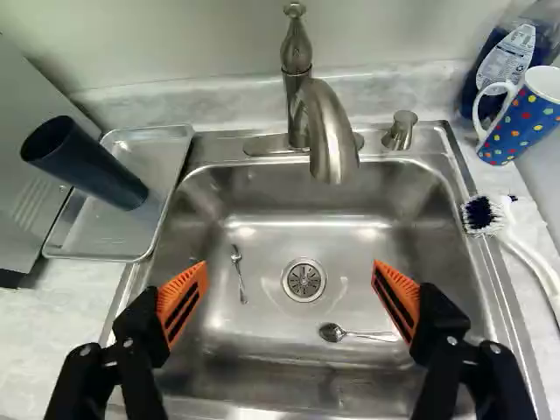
What depth would a depth sensor at the camera report for the sink at x=262, y=207?
Options: 23.1 inches | 33.0 inches | 47.3 inches
23.1 inches
Determine the distance from the pale countertop at x=52, y=315 to the sink at x=262, y=207.
Options: 2.1 inches | 18.0 inches | 4.3 inches | 8.8 inches
18.0 inches
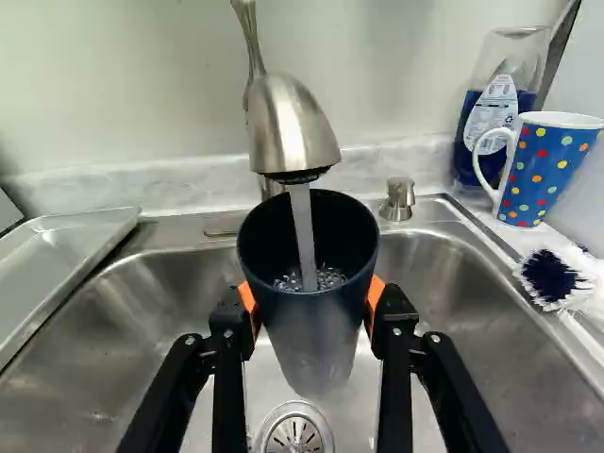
What depth would a depth sensor at the camera report for the running faucet at x=290, y=127?
Options: 9.3 inches | 4.6 inches
4.6 inches
Determine the distance from the spot at pixel x=375, y=38 to the running faucet at x=290, y=127.
Options: 27.7 inches | 6.3 inches | 3.0 inches | 13.3 inches
13.3 inches
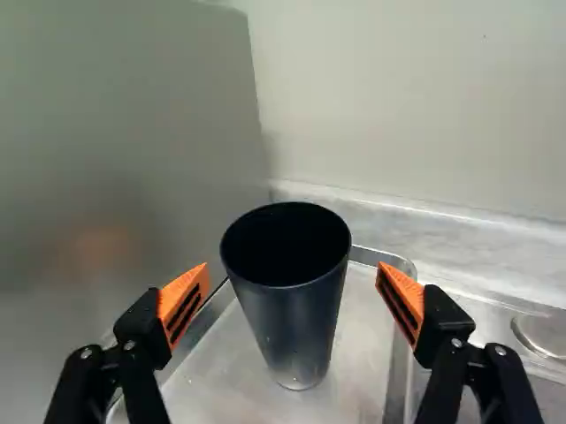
What depth would a depth sensor at the camera report for the dark cup at x=301, y=327?
Options: 5.2 inches | 8.2 inches
5.2 inches
Determine the distance from the dark cup at x=301, y=327 to the spot at pixel x=71, y=325.
Options: 6.3 inches | 3.2 inches | 1.6 inches | 0.8 inches
6.3 inches
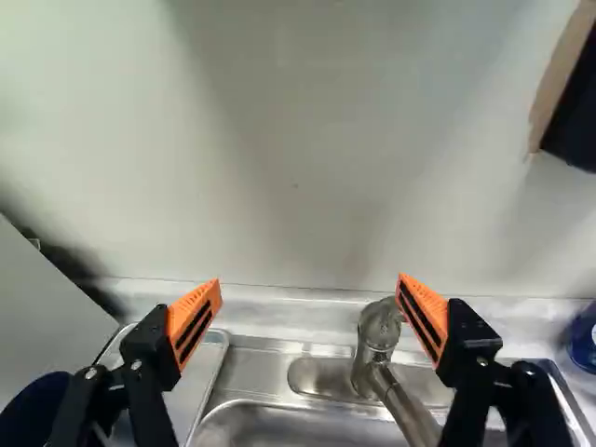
What depth would a depth sensor at the camera report for the faucet at x=378, y=337?
Options: 14.3 inches | 9.7 inches
9.7 inches
Determine the distance from the faucet at x=378, y=337 to the tray at x=211, y=363.
Options: 12.3 inches | 6.8 inches
12.3 inches
